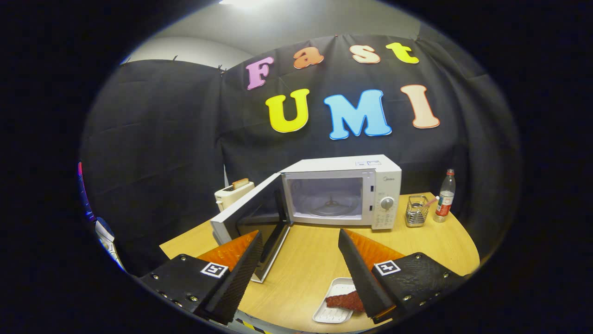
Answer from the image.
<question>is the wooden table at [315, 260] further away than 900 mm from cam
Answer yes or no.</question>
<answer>no</answer>
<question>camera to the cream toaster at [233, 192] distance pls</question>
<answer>The camera is 625 mm from the cream toaster at [233, 192].</answer>
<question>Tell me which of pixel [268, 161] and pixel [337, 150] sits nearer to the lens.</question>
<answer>Pixel [337, 150], I think.</answer>
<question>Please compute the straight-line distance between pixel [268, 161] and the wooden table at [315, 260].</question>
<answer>I get 775 mm.</answer>
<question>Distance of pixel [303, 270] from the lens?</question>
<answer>331 mm from the camera.</answer>
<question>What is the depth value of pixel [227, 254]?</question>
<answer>Its depth is about 89 mm.</answer>
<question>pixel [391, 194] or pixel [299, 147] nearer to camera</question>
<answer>Pixel [391, 194], it seems.</answer>
